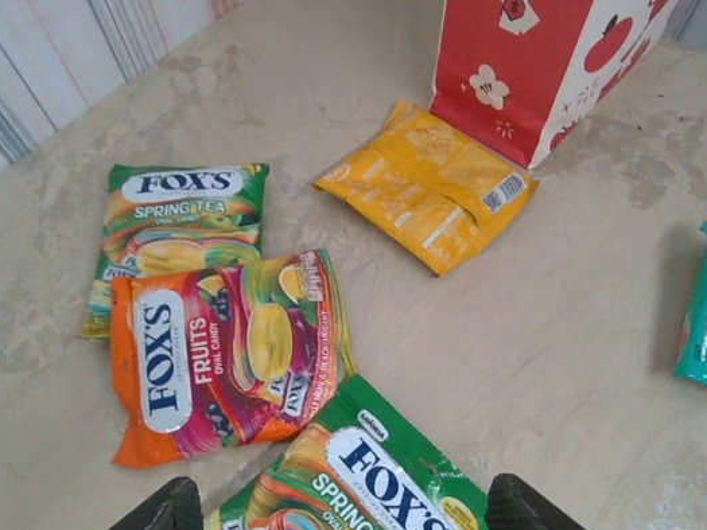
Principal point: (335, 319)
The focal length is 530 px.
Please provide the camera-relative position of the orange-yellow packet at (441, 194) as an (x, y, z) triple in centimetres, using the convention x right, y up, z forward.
(8.5, 10.0, 42.0)
